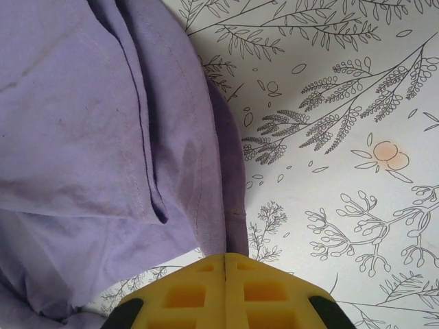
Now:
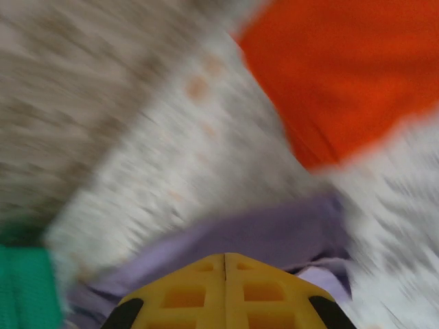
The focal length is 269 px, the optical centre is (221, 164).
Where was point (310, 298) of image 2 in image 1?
on the gripper
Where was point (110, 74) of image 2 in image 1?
out of view
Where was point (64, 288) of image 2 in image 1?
out of view
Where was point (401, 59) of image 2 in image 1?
out of view
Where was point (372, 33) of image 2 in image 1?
out of view
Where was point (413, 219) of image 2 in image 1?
out of view
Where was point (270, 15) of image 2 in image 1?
out of view
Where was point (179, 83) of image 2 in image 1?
out of view
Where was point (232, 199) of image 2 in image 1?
out of view
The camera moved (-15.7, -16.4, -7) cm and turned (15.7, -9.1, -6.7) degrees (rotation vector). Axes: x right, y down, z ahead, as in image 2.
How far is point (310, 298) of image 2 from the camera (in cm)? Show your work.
Match in image 1: it moves with the camera, so can't triangulate
Estimated depth ≈ 6.2 cm
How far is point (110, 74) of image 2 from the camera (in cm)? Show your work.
Match in image 1: out of view, so can't triangulate
Estimated depth ≈ 39.4 cm
